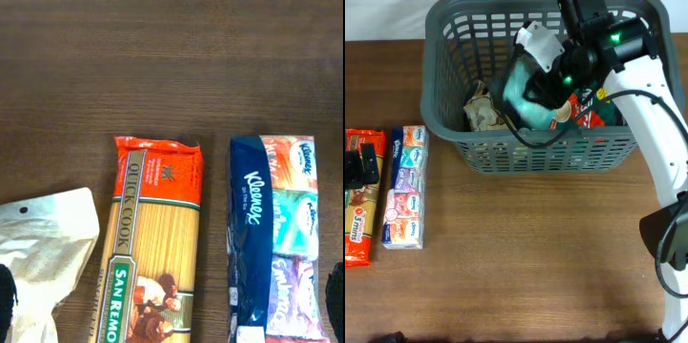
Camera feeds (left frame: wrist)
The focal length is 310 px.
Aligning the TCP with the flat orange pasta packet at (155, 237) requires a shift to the left.
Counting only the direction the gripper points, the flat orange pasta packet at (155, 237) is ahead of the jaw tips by 14.9 centimeters.
